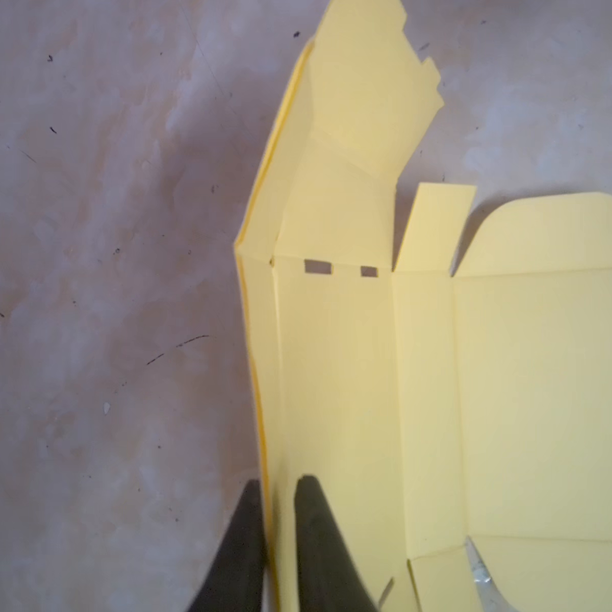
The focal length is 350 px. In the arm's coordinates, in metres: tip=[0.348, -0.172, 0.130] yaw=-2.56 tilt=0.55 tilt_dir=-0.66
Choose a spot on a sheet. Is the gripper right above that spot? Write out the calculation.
Sheet: at (553, 397)
Where the gripper would land: (278, 501)
Gap right in the picture ≈ 0.129 m
Gap up in the picture ≈ 0.007 m
Picture right, in the arm's axes = (cos(yaw), sin(yaw)) = (cos(-2.56), sin(-2.56)) = (-0.836, -0.549)
Picture up, in the arm's axes = (-sin(yaw), cos(yaw)) = (0.549, -0.836)
Move = gap right × picture right + gap up × picture up = 0.129 × (-0.836, -0.549) + 0.007 × (0.549, -0.836) = (-0.104, -0.077) m
Target = tip + move = (0.348, -0.172) + (-0.104, -0.077) = (0.244, -0.249) m
Distance to move = √((-0.104)² + (-0.077)²) = 0.129 m
Lined up (within 0.02 m)? 0.129 ≥ 0.02, so no
